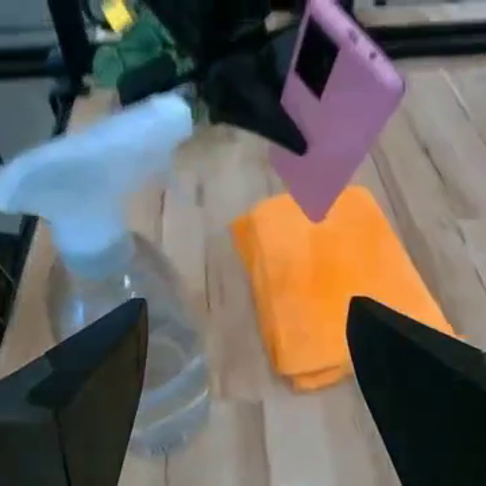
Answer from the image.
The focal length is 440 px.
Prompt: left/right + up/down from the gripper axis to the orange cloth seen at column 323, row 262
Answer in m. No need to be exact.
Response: 0.10 m to the right, then 0.11 m down.

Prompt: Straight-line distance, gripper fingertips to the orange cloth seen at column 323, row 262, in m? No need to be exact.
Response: 0.33 m.

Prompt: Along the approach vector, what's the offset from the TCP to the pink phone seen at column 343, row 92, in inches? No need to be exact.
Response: 6 in.

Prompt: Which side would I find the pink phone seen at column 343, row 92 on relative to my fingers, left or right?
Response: Right.

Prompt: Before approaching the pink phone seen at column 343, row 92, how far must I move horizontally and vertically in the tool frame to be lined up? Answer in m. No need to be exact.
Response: 0.06 m to the right, then 0.05 m up.

